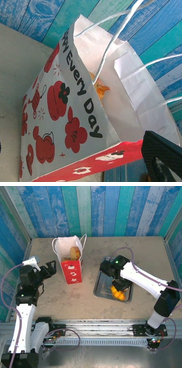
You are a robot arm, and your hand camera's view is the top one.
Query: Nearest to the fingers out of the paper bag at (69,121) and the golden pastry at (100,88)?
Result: Should be the paper bag.
